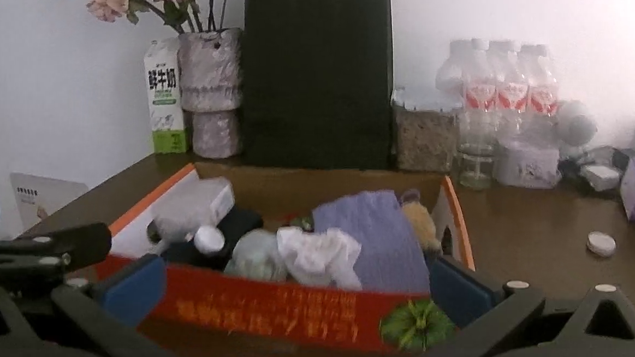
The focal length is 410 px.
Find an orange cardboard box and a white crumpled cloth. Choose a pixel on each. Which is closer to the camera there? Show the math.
Orange cardboard box: pixel (265, 308), depth ≈ 30.3 cm
White crumpled cloth: pixel (314, 253), depth ≈ 35.2 cm
Compare the depths: 30.3 < 35.2
Closer to the camera: orange cardboard box
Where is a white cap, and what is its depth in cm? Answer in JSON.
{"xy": [211, 238], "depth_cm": 39.5}
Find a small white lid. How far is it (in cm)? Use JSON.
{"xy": [600, 243], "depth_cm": 40.1}
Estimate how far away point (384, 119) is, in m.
0.66
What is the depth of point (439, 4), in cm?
67.5
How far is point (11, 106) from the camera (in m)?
1.08
